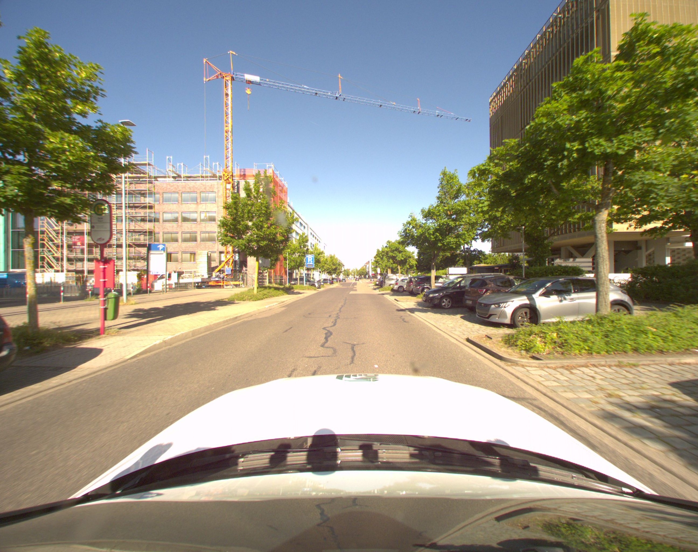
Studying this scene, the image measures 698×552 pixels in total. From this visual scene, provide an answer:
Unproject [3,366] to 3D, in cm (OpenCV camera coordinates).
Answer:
(-479, 124, 357)

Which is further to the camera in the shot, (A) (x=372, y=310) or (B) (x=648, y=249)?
(B) (x=648, y=249)

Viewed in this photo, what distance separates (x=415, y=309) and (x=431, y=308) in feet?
2.83

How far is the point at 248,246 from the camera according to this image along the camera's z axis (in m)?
18.3

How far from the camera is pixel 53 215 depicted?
5.90 metres

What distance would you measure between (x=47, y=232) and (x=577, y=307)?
61.6 m

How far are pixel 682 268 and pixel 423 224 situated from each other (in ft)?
34.8

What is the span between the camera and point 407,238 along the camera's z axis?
56.4 ft

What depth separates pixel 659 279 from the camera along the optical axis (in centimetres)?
1051

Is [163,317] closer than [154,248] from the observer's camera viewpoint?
Yes

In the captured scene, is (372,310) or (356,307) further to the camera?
(356,307)

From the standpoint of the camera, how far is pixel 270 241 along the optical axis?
1715cm

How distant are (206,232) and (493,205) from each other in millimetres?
44178

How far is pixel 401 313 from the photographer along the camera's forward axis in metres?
11.3

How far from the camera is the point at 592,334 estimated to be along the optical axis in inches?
196

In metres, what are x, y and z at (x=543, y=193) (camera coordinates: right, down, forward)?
(4.73, -2.00, 6.52)

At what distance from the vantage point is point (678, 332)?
4820 millimetres

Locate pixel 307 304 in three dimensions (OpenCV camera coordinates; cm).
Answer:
(-269, 171, 1523)

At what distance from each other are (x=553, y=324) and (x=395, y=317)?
16.9 feet

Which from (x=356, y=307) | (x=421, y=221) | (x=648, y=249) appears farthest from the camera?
(x=648, y=249)

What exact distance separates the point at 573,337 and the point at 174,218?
50.1 meters

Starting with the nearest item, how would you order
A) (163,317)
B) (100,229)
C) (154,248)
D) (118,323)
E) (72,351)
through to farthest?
(72,351)
(100,229)
(118,323)
(163,317)
(154,248)

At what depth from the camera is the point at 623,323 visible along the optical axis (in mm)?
5035
